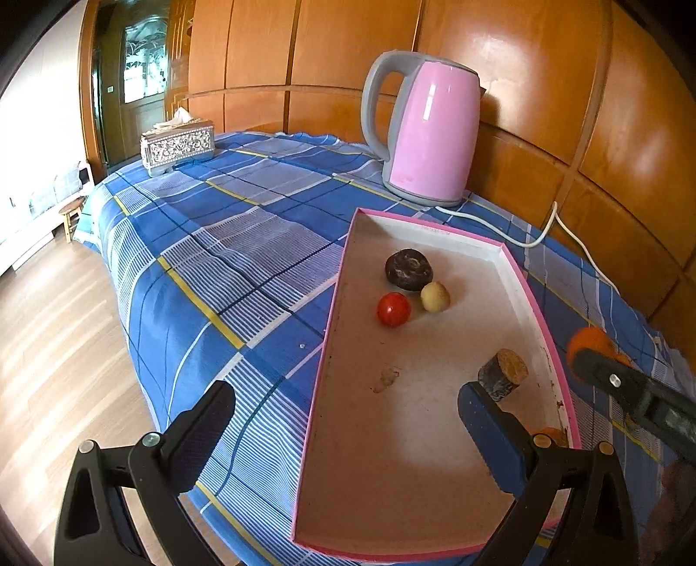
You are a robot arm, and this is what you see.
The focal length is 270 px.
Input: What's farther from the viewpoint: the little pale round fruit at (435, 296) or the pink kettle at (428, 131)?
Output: The pink kettle
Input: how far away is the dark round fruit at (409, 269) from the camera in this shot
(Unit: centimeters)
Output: 22.7 centimeters
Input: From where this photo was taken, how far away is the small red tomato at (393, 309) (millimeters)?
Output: 197 millimeters
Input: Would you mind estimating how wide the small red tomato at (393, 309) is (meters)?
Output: 0.026 meters
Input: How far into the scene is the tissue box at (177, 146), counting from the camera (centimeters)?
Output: 41.9 centimeters
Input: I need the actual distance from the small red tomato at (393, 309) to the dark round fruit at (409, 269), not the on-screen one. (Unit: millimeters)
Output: 50 millimeters
